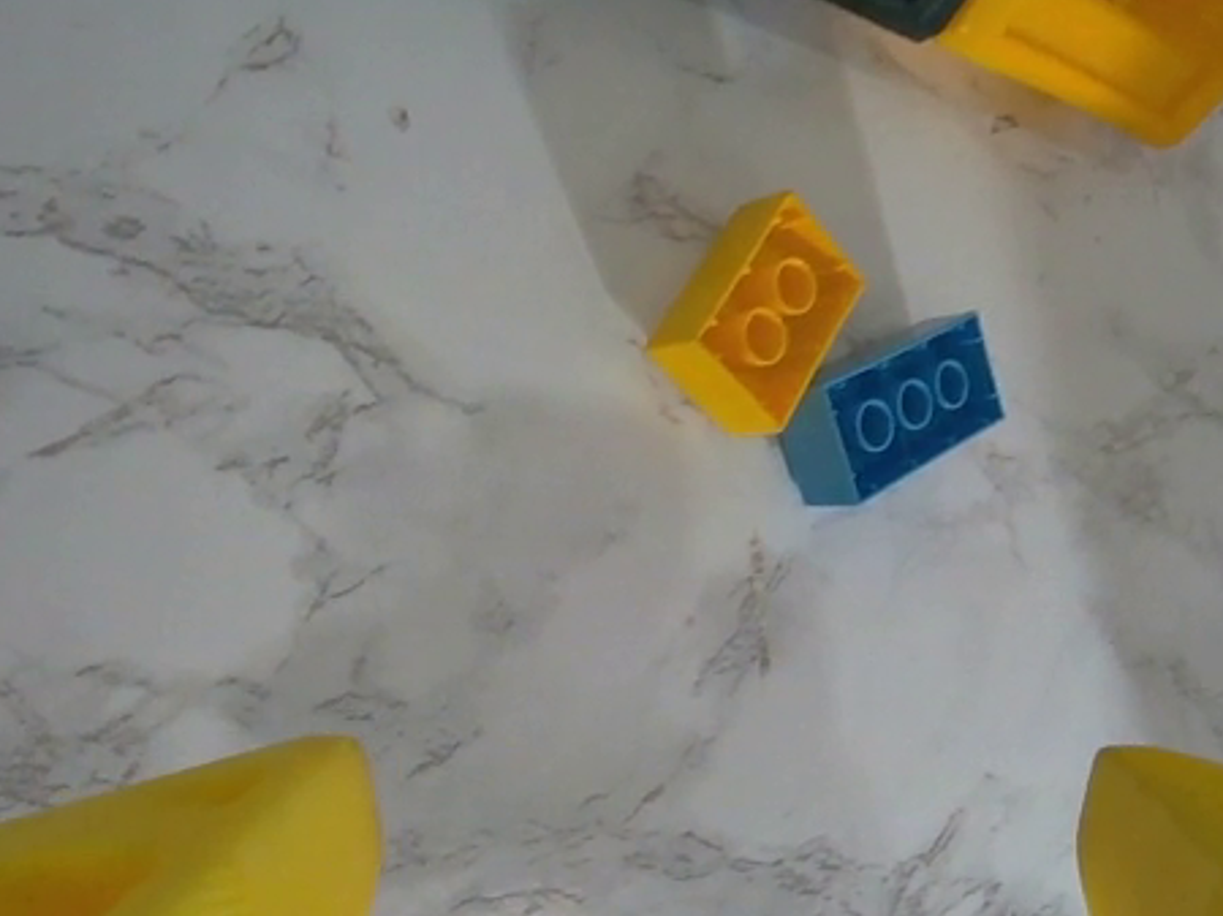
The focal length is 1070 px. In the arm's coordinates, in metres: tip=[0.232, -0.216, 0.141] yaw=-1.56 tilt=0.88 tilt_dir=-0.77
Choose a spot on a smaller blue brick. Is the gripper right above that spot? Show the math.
Smaller blue brick: at (900, 403)
Where the gripper would land: (272, 657)
Gap right in the picture: about 0.145 m
Gap up in the picture: about 0.056 m
Picture right, in the arm's axes = (cos(yaw), sin(yaw)) = (cos(-1.56), sin(-1.56)) = (0.011, -1.000)
Picture up, in the arm's axes = (-sin(yaw), cos(yaw)) = (1.000, 0.011)
Move = gap right * picture right + gap up * picture up = 0.145 * (0.011, -1.000) + 0.056 * (1.000, 0.011) = (0.058, -0.144) m
Goal = tip + move = (0.232, -0.216) + (0.058, -0.144) = (0.290, -0.360) m
Distance to move = sqrt(0.058^2 + (-0.144)^2) = 0.155 m
Lined up (within 0.02 m)? 0.155 >= 0.02, so no
